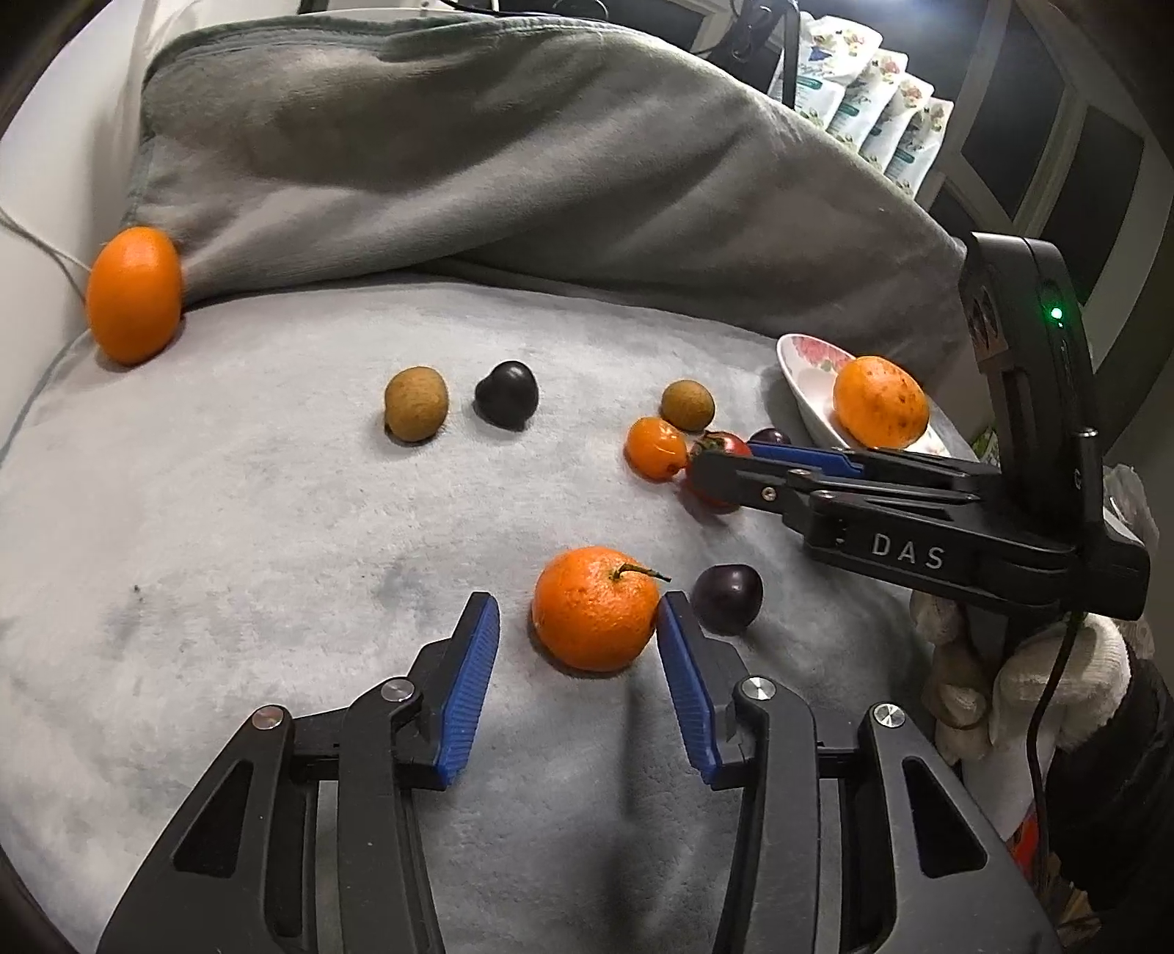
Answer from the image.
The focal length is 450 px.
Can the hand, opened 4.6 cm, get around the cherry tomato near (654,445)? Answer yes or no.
Yes
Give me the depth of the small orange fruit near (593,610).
11.2 cm
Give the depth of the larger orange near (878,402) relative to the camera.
23.8 cm
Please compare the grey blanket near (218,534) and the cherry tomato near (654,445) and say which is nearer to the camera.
The grey blanket
